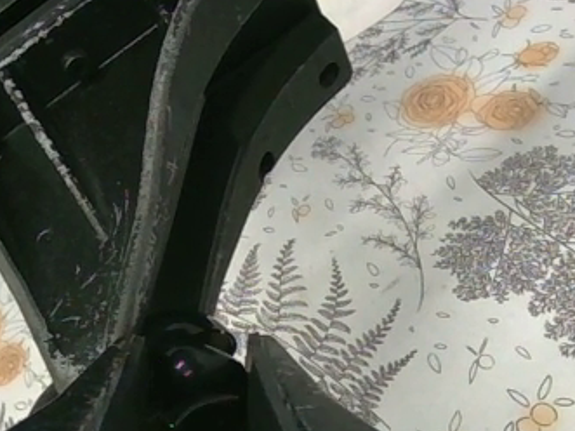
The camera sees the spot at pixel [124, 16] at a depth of 17.5 cm.
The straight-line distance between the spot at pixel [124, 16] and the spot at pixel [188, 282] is 6.4 cm.
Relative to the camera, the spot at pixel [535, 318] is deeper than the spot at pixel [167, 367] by 18.1 cm.
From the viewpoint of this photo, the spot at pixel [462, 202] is 37.4 cm away.
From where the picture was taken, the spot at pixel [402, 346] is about 33.7 cm away.
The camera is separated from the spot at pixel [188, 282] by 17.6 cm.
